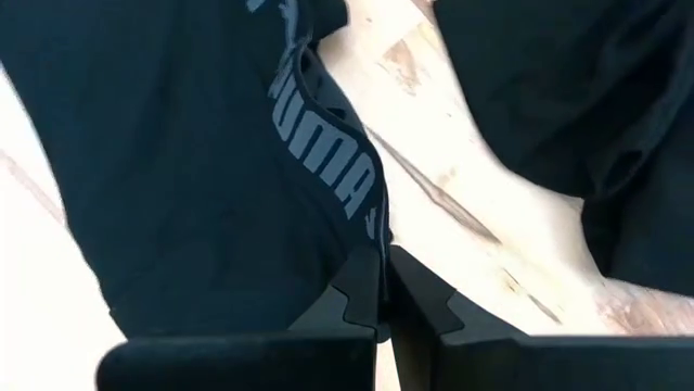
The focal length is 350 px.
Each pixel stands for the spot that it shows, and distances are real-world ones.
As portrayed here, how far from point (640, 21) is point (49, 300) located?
347 millimetres

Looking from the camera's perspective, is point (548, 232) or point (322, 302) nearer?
point (322, 302)

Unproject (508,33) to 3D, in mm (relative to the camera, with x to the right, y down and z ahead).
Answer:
(91, -93, 198)

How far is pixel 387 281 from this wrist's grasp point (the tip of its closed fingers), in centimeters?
2.0

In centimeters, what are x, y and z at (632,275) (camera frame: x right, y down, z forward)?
(14.0, 3.8, 17.0)

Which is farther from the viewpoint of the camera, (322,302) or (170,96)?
(170,96)

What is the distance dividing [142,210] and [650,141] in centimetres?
24.8

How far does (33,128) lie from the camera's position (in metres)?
0.19

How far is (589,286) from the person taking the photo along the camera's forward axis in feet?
0.64

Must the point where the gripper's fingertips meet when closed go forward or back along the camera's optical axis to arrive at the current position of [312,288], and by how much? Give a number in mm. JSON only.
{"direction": "forward", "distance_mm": 79}

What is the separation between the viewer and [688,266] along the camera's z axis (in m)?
0.16

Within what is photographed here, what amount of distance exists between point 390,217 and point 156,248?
12.7 centimetres

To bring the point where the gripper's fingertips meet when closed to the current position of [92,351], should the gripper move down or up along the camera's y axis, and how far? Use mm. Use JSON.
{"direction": "down", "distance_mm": 62}

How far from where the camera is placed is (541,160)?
0.19m

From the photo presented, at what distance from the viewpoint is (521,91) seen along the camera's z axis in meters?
0.19

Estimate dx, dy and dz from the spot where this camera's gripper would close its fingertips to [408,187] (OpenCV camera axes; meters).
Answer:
(0.023, -0.024, 0.085)

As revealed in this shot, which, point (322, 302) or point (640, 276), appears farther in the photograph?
point (640, 276)

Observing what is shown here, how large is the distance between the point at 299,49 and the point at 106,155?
118 mm

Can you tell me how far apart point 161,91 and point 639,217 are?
24.7cm

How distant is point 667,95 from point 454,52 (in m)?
0.10

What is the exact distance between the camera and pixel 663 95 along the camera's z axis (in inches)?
6.25

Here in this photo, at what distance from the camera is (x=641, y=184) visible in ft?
0.52

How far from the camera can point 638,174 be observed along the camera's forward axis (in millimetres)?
162

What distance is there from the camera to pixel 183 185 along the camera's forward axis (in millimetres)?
189

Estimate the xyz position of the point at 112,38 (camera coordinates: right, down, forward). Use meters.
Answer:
(-0.127, -0.086, 0.188)
